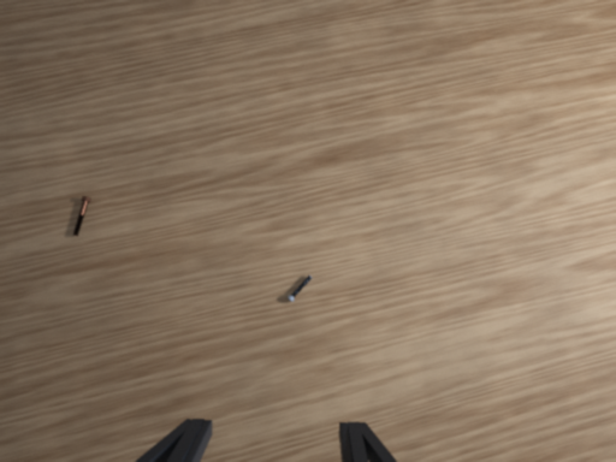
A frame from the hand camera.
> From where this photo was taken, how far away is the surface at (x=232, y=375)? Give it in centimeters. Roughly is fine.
About 33 cm.
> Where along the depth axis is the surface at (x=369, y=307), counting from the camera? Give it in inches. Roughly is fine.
About 14 in.
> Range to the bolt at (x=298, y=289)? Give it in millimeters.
About 341 mm.
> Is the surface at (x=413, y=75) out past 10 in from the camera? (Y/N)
Y.
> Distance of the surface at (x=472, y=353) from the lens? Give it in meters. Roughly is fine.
About 0.34 m.
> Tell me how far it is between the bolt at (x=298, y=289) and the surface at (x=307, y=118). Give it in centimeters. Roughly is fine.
About 18 cm.
